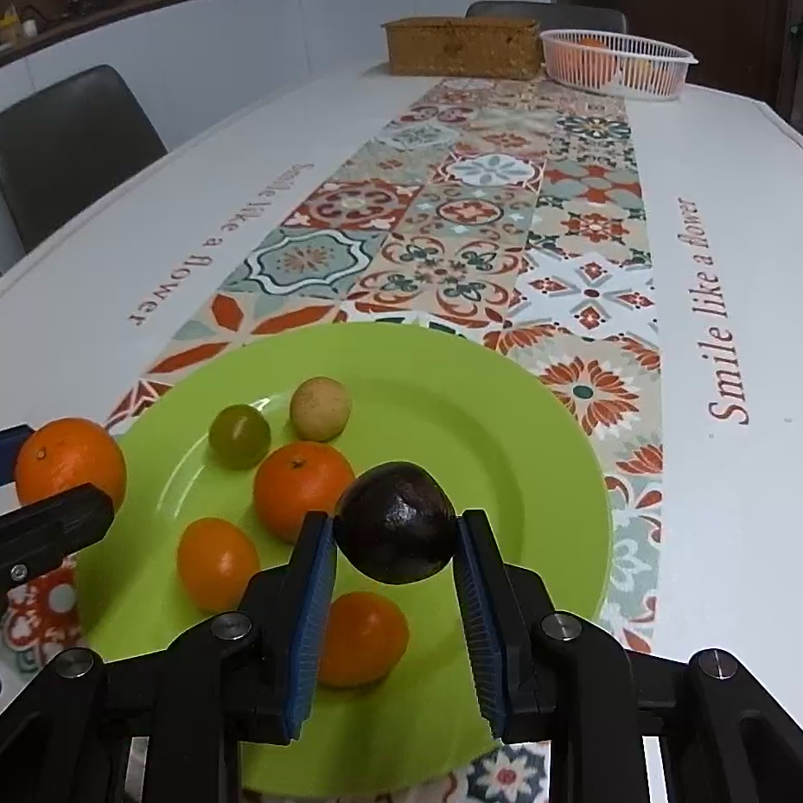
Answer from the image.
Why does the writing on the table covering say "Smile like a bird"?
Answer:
It actually says "Smile like a flower".
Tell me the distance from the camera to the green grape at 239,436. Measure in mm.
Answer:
about 225 millimeters
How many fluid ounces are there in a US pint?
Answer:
16 fluid ounces
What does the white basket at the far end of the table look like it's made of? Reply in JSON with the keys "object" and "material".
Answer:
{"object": "white basket", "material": "plastic"}
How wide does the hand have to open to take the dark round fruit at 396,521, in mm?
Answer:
about 26 millimeters
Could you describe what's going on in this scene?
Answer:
A black gripper is holding a dark round fruit above a green plate with several small fruits on it. The plate sits on a white table covering with a colourful patterned strip down the middle, and a brown basket and a white basket stand at the far end. Another gripper at the left edge holds an orange fruit.
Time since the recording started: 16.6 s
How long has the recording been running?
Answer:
The recording has been running for 16.6 seconds.
